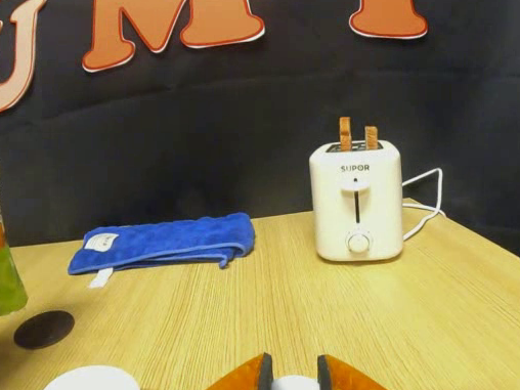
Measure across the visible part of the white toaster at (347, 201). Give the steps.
Physical size ≈ 12.0 cm
Edge pixels: (313, 204), (402, 198)
Apparent size = √((402 - 313)² + (204 - 198)²) = 89 px
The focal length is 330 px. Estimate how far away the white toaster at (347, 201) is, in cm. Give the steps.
Distance from the camera = focal length × physical size / apparent size = 330 × 12.0 / 89 = 44.5 cm
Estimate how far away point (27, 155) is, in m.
0.579
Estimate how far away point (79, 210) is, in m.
0.652
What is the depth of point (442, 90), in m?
0.596
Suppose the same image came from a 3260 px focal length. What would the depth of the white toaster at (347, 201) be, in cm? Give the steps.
Distance from the camera = focal length × physical size / apparent size = 3260 × 12.0 / 89 = 439.6 cm
